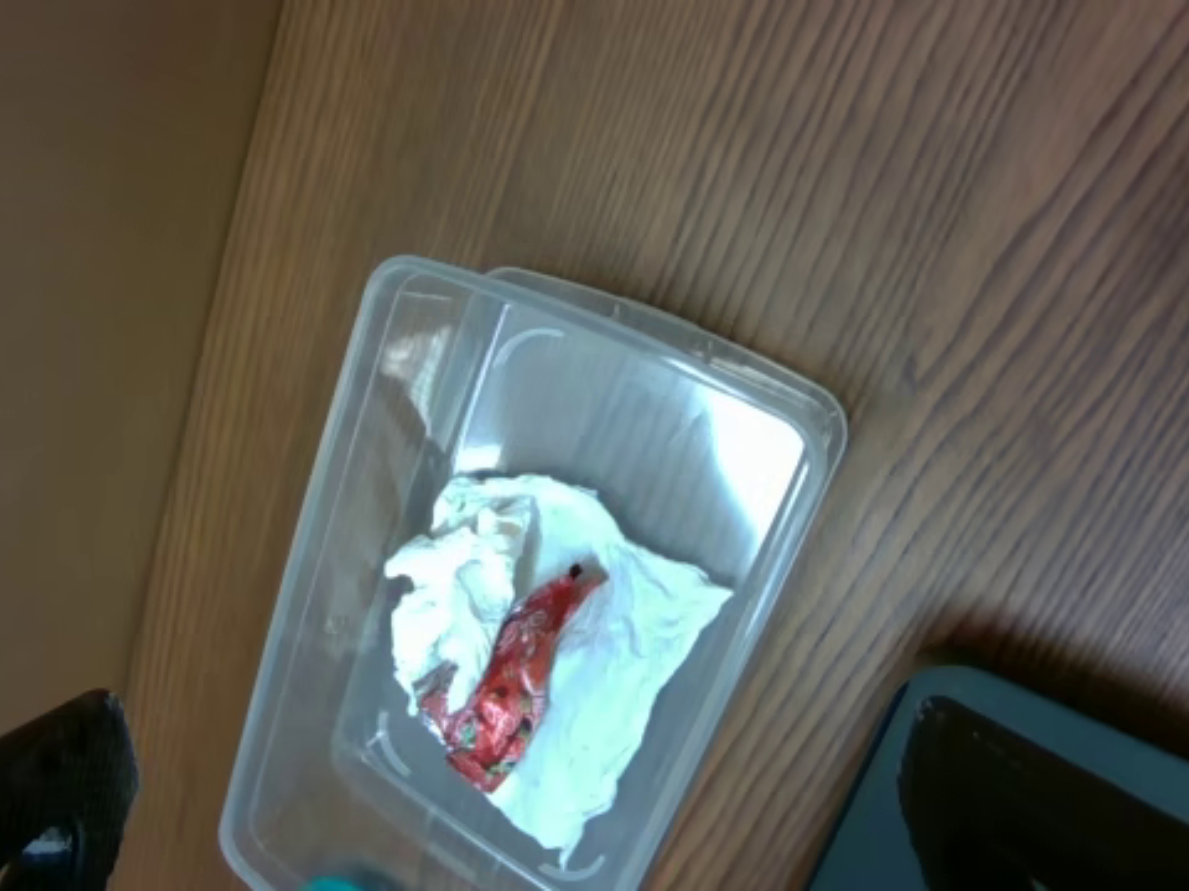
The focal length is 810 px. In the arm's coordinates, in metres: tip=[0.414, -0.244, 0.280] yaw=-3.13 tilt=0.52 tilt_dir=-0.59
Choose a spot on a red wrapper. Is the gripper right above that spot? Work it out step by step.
Red wrapper: at (484, 731)
Where the gripper would land: (793, 441)
Gap right in the picture ≈ -0.140 m
Gap up in the picture ≈ -0.156 m
Picture right, in the arm's axes = (cos(yaw), sin(yaw)) = (cos(-3.13), sin(-3.13)) = (-1.000, -0.012)
Picture up, in the arm's axes = (-sin(yaw), cos(yaw)) = (0.012, -1.000)
Move = gap right * picture right + gap up * picture up = -0.140 * (-1.000, -0.012) + (-0.156) * (0.012, -1.000) = (0.138, 0.158) m
New position = tip + move = (0.414, -0.244) + (0.138, 0.158) = (0.552, -0.086) m
Length of the move = sqrt(0.138^2 + 0.158^2) = 0.210 m
Lined up (within 0.02 m)? 0.210 >= 0.02, so no
